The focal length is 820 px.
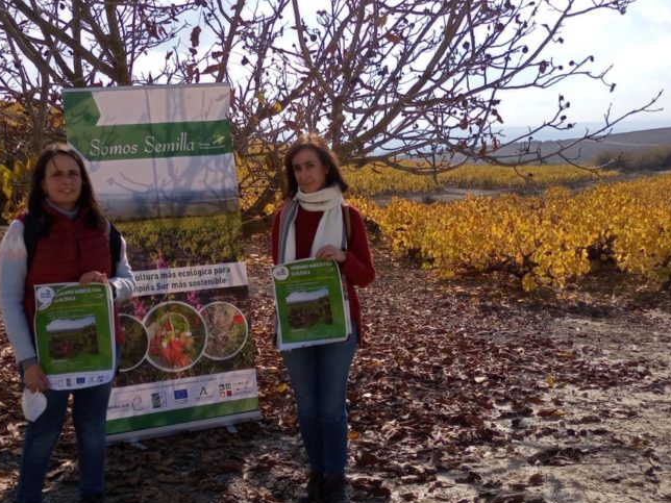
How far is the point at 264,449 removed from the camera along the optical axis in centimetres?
491

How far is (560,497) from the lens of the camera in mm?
4257

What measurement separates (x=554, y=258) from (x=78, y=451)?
8889mm

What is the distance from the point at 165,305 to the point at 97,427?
1.27m

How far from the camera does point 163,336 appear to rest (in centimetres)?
475

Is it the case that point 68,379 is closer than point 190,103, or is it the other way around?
point 68,379

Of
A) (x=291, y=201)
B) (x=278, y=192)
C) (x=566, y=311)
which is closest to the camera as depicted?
(x=291, y=201)

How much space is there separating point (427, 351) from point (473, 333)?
1300mm

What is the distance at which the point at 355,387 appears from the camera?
630cm

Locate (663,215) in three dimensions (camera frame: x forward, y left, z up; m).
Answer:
(12.66, -4.87, 0.53)

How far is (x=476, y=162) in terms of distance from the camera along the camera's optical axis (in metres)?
5.43

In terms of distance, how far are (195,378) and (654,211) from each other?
33.7 feet

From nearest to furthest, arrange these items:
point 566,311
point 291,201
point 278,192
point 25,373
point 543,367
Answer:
point 25,373 → point 291,201 → point 278,192 → point 543,367 → point 566,311

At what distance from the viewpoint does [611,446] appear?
16.7 feet

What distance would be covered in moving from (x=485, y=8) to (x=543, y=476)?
2844 mm

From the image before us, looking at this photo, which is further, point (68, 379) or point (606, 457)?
point (606, 457)

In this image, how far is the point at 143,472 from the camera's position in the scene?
4.46 meters

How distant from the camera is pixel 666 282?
11622 mm

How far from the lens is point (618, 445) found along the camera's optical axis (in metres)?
5.11

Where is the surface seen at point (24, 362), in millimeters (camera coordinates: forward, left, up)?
(3259, 1277, -457)

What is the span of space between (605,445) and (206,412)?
245 centimetres

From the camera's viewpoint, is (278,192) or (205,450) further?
(278,192)

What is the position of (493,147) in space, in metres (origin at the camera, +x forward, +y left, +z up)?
(5.07, -0.95, 0.63)
